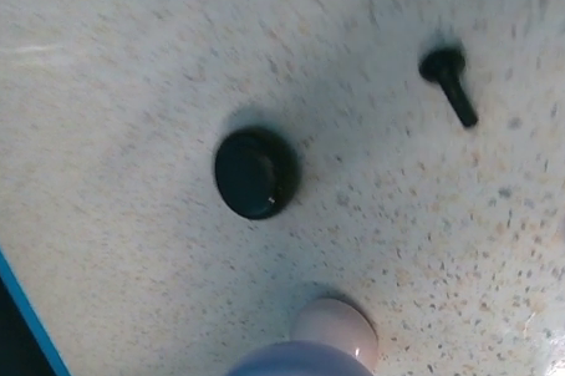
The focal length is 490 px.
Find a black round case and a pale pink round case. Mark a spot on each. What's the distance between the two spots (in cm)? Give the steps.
Black round case: at (255, 172), depth: about 24.1 cm
Pale pink round case: at (337, 329), depth: about 24.5 cm
Difference across the image: about 8.8 cm
Depth difference = 24.5 - 24.1 = 0.4 cm
Total distance = sqrt(difference across the image^2 + depth difference^2) = sqrt(8.8^2 + 0.4^2) = 8.8 cm
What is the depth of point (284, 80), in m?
0.233
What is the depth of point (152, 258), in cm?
36.7
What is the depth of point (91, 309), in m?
0.470
